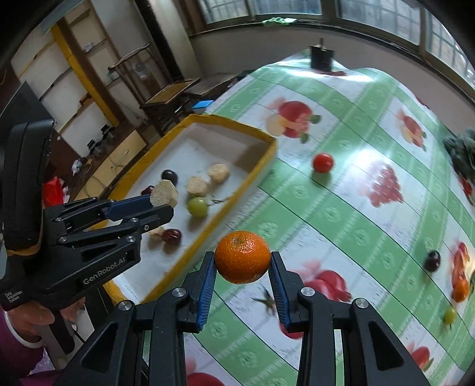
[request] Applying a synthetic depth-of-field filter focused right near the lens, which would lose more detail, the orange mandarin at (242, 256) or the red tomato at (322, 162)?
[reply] The red tomato
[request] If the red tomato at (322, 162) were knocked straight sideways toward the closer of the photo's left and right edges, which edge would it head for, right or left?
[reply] Right
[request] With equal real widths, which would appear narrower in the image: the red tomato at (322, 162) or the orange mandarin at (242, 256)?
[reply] The red tomato
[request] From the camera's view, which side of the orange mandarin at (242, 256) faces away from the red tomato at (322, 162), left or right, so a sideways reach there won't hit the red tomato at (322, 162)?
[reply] Left
